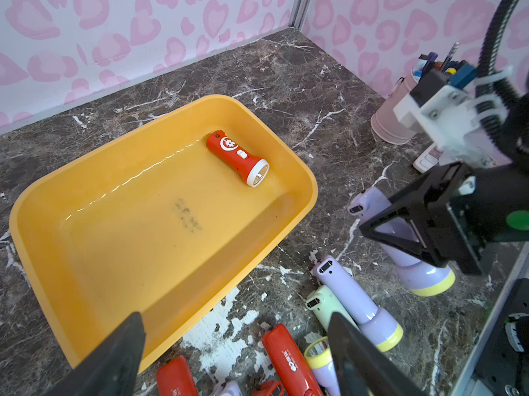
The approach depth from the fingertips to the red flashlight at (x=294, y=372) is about 7.6 cm.
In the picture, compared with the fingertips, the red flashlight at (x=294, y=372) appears lower.
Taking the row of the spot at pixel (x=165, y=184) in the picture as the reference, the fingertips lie below it.
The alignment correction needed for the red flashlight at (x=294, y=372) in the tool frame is 6.5 cm right and 18.9 cm down.
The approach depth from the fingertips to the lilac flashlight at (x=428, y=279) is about 10.7 cm.
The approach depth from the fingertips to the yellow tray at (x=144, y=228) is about 21.6 cm.
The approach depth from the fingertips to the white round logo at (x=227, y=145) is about 31.6 cm.
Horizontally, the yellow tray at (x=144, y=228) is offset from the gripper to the left.
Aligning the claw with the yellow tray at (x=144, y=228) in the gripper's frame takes 13.7 cm left and 10.4 cm down.
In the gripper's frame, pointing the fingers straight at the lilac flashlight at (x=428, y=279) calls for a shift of 20.1 cm right and 8.9 cm down.
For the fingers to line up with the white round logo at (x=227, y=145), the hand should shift 1.3 cm left.
